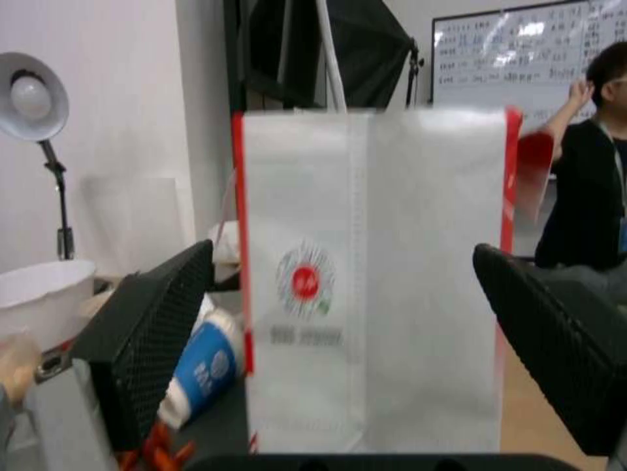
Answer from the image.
larger camera distance the surface at 490,375 or the surface at 209,415 ... The surface at 209,415.
the round red logo located at 305,282 depth estimate ... 242 millimeters.
closest between the surface at 513,387 and the surface at 119,59 ... The surface at 513,387.
depth to the surface at 130,265 ... 927 millimeters.
